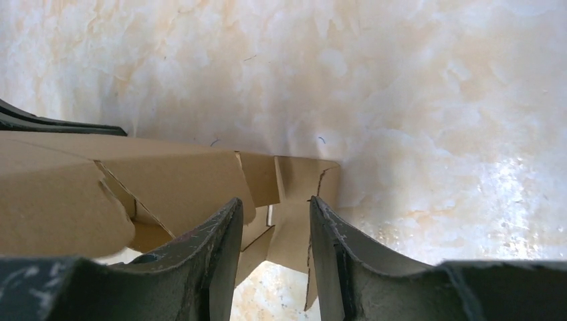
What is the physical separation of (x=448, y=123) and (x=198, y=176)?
0.15 metres

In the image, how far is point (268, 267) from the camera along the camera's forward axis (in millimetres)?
246

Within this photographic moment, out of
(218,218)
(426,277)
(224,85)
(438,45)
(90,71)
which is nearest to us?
(426,277)

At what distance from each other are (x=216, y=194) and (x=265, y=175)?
0.186 ft

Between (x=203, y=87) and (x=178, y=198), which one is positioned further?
(x=203, y=87)

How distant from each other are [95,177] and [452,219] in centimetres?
19.5

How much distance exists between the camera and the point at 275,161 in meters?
0.23

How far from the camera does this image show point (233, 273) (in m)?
0.12

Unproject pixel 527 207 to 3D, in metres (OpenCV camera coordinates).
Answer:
(0.139, 0.026, 0.163)

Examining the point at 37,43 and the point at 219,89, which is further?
the point at 37,43

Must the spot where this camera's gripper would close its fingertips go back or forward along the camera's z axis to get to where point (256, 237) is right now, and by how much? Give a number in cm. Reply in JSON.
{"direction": "forward", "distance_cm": 7.5}

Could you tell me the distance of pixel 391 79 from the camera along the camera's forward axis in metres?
0.19

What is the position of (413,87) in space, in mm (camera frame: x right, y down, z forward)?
(84, -49, 186)

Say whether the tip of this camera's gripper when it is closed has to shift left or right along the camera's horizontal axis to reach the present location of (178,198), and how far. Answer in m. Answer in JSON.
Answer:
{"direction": "left", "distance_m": 0.048}

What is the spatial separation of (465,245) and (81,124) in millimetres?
358

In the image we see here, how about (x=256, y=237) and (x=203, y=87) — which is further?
(x=203, y=87)

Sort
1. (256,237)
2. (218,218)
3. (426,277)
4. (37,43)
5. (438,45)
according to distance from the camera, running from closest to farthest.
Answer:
(426,277), (218,218), (438,45), (256,237), (37,43)

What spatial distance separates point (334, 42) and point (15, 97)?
514 mm

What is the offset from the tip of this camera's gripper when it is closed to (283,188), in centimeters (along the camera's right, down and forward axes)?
(0.4, 0.0, 8.3)

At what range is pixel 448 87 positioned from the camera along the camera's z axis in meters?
0.18

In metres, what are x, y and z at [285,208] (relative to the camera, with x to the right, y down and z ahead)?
(0.001, 0.037, 0.233)

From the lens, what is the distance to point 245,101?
248 mm

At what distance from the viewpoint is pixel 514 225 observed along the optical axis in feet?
0.54

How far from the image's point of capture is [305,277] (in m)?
0.23

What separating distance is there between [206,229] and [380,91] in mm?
152

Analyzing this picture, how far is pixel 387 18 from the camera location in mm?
191

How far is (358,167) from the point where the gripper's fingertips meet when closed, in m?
0.08
